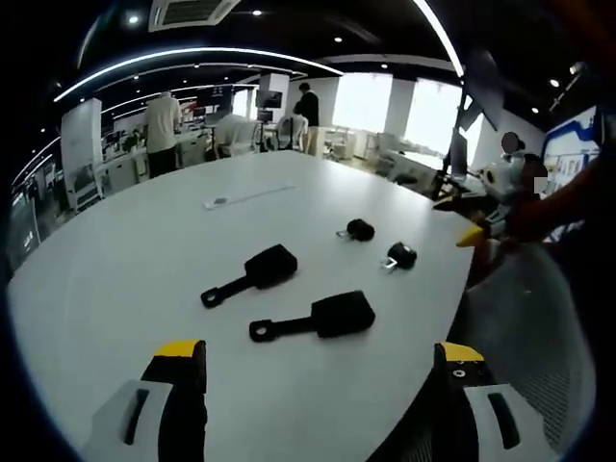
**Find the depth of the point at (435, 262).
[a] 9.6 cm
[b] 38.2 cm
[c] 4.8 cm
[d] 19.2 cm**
b

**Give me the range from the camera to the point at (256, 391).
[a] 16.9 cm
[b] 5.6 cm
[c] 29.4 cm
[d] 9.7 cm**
a

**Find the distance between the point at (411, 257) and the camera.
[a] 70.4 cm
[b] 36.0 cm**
b

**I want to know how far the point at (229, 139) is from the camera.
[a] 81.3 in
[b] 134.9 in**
a

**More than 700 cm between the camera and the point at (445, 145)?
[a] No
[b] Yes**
a

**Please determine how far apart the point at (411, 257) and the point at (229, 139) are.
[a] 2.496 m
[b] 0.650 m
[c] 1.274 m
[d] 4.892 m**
a

